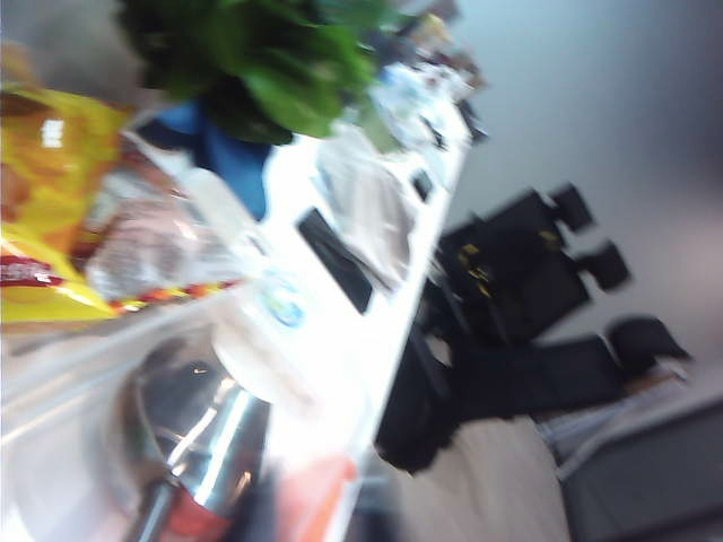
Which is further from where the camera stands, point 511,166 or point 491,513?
point 511,166

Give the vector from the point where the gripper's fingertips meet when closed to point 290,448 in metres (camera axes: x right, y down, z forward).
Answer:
(-0.061, 0.117, 0.357)

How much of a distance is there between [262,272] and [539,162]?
9.697 ft

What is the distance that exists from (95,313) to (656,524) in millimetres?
3615

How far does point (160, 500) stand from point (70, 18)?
0.283 m

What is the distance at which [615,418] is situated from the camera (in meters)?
3.870

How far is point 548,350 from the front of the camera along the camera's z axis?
152.1 cm

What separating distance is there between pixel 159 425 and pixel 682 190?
3.455 meters

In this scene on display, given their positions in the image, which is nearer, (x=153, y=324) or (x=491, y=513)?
(x=153, y=324)

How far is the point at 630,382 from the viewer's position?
51.94 inches

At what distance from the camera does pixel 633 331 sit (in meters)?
1.386

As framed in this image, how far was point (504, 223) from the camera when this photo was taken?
2870mm

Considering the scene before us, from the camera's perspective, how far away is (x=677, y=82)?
2.851 metres

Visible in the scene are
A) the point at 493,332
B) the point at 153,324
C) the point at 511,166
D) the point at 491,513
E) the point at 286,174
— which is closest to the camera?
the point at 153,324

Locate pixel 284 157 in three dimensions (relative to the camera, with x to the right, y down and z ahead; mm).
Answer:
(-127, -167, 746)

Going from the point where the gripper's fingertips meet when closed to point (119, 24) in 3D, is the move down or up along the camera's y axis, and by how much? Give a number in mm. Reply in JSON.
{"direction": "up", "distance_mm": 165}

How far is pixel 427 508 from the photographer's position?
215.8 cm

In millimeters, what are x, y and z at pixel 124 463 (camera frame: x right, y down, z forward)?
(-135, 105, 282)

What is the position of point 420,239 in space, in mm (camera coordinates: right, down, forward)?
(110, -72, 1133)

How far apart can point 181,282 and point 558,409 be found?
1166 millimetres

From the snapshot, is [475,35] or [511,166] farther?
[511,166]

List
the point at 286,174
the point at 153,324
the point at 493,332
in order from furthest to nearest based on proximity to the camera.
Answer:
1. the point at 493,332
2. the point at 286,174
3. the point at 153,324

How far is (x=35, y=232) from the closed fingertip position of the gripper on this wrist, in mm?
244

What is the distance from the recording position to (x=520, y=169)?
3.181 metres

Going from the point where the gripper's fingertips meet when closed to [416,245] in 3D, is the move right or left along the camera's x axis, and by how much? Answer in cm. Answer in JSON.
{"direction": "right", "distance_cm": 10.5}

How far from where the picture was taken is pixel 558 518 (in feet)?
11.601

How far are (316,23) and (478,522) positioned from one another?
2.621 meters
